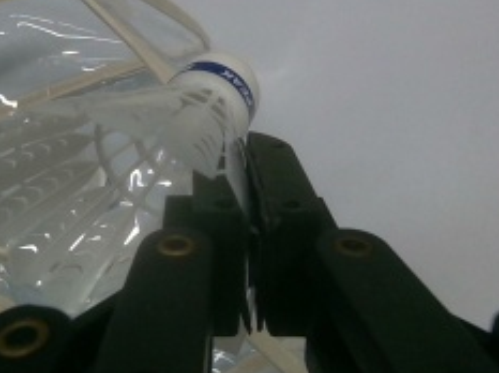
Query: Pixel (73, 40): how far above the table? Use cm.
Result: Approximately 0.0 centimetres
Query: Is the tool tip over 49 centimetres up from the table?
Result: Nope
